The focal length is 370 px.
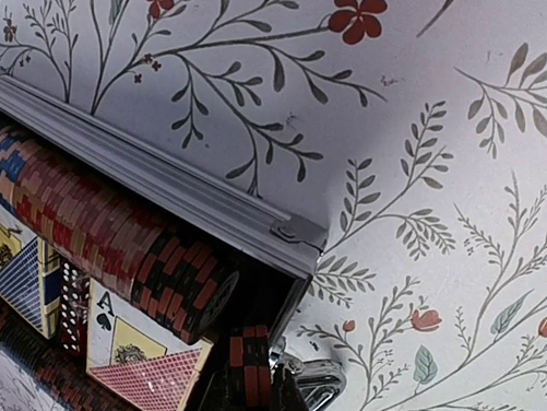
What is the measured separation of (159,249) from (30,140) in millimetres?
81

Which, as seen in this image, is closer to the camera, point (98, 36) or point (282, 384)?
point (282, 384)

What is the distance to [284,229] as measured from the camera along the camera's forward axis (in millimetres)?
125

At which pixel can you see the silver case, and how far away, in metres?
(150,168), 0.131 metres

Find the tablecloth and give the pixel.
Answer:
(421, 153)

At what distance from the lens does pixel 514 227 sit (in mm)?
115

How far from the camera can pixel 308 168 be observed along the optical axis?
0.433ft

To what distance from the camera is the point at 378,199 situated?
12.8 centimetres

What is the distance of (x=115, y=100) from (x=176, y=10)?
0.048m

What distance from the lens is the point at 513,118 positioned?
0.103 m

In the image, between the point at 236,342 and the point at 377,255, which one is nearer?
the point at 236,342

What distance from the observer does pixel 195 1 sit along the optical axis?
0.397 ft

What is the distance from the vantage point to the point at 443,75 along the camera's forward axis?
0.348 feet

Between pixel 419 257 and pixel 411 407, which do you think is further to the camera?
pixel 411 407

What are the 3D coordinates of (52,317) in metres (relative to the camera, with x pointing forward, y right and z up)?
(0.191, -0.132, -0.069)

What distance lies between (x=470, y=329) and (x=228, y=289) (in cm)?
9.9

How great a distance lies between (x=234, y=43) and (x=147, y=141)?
0.056 metres

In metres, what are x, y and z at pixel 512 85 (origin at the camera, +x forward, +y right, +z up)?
(0.099, 0.078, 0.038)

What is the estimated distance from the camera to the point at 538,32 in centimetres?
9.0
